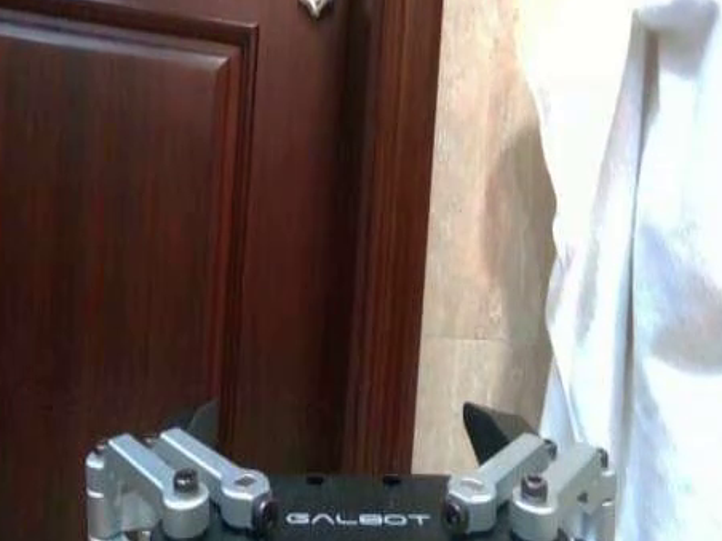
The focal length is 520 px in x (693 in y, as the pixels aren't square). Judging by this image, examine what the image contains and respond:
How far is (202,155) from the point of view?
0.594 metres

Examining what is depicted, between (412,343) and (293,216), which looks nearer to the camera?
(412,343)

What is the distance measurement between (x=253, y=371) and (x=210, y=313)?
7.4 centimetres

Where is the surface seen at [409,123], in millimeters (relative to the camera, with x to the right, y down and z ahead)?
(51, -115, 545)

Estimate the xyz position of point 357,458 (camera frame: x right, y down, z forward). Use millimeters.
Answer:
(-5, 151, 565)

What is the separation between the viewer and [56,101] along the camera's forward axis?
1.785ft

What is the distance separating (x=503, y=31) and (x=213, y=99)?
0.335m

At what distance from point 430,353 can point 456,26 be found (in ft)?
0.884

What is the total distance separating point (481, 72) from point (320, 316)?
28.3 centimetres

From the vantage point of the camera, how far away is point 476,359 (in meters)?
0.598

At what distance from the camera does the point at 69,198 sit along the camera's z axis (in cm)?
55.5

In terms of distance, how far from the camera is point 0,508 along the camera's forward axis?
1.848 feet

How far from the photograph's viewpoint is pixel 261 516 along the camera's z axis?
0.411ft

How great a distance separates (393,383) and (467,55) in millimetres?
280

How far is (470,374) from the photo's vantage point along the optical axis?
1.959 ft

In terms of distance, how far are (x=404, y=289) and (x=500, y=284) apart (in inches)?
4.72

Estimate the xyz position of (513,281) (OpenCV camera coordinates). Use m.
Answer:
(0.172, 0.009, 0.605)

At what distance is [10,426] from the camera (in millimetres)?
556

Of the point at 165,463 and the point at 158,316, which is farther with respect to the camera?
the point at 158,316

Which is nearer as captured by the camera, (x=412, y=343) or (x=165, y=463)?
(x=165, y=463)

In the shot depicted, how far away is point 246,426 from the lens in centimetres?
63.1
